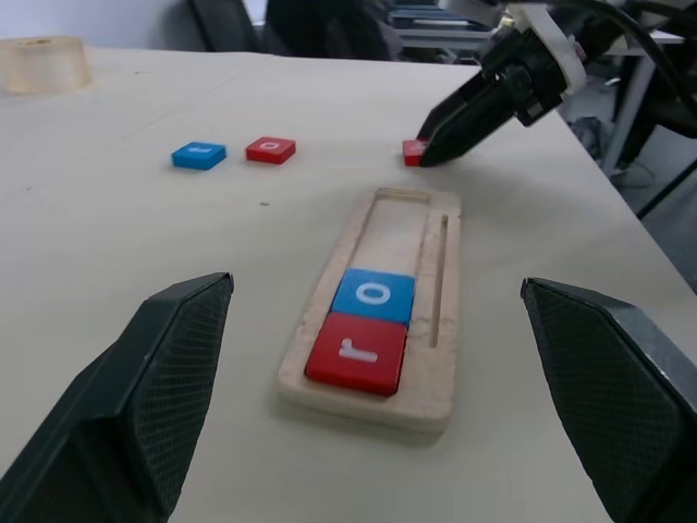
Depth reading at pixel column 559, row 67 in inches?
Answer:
10.0
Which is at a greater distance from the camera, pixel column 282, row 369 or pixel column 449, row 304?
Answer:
pixel column 449, row 304
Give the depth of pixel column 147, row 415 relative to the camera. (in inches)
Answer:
2.4
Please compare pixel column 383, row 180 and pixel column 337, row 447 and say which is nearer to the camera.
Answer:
pixel column 337, row 447
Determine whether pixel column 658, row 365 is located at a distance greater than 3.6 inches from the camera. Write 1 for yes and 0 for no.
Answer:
0
